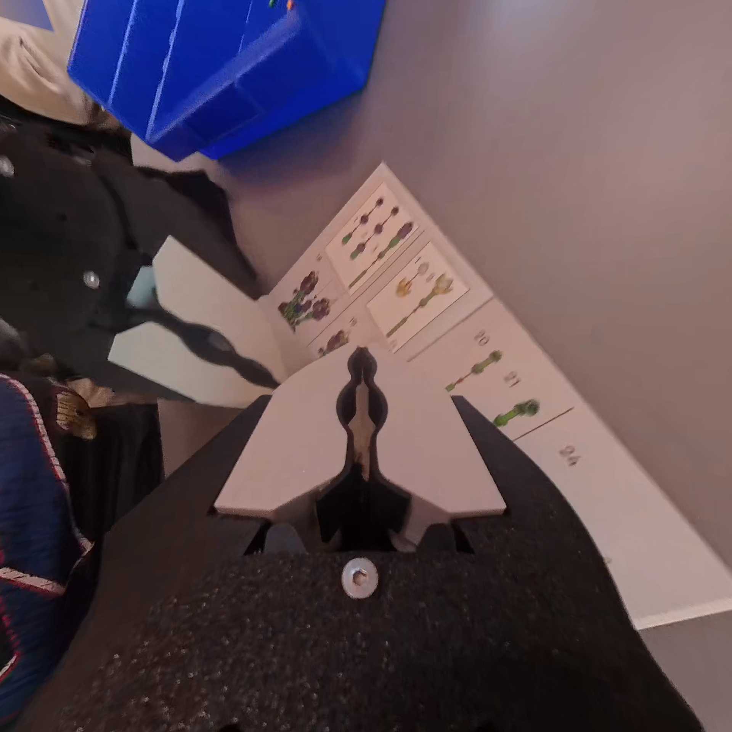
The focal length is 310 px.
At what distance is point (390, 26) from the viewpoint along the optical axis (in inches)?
7.07

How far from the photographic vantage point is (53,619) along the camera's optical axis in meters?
0.194

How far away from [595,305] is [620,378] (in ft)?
0.081

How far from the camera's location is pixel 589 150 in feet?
0.355

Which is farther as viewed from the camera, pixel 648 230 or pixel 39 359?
pixel 39 359

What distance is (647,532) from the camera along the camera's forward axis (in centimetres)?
8.4

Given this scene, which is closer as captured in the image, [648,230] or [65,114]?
[648,230]

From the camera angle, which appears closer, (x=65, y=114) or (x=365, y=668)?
(x=365, y=668)

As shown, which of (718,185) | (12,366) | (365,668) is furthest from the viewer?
(12,366)

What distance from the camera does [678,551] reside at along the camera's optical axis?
3.17 inches

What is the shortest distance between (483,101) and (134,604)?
0.199 meters

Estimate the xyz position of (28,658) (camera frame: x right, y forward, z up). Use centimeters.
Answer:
(-19.9, 18.1, -17.2)

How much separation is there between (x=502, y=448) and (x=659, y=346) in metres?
0.058

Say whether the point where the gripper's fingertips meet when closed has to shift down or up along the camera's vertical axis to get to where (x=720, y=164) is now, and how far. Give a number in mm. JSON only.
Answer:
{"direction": "up", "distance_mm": 50}

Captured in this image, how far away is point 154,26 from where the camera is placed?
0.817 ft

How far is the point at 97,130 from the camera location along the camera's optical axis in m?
0.774

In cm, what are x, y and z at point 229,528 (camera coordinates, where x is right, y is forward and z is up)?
(-2.7, 6.1, -3.2)

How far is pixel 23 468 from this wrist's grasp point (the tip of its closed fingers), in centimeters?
26.0

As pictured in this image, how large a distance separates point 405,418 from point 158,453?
0.296 m

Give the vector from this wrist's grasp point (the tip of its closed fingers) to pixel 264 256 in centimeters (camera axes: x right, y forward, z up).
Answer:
(-7.0, 7.4, 7.0)

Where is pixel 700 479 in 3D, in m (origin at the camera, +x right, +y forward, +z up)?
(0.087, 0.080, -0.030)

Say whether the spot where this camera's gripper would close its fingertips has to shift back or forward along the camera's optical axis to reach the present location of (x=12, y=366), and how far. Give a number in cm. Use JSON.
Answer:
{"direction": "forward", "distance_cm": 12.9}

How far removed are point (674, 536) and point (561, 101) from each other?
5.90 inches

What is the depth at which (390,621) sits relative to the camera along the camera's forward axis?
0.149ft

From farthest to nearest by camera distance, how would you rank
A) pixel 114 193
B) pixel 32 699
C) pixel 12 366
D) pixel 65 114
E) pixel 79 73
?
pixel 65 114 → pixel 12 366 → pixel 79 73 → pixel 32 699 → pixel 114 193

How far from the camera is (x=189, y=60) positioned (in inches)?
10.50

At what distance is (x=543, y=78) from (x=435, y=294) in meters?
0.093
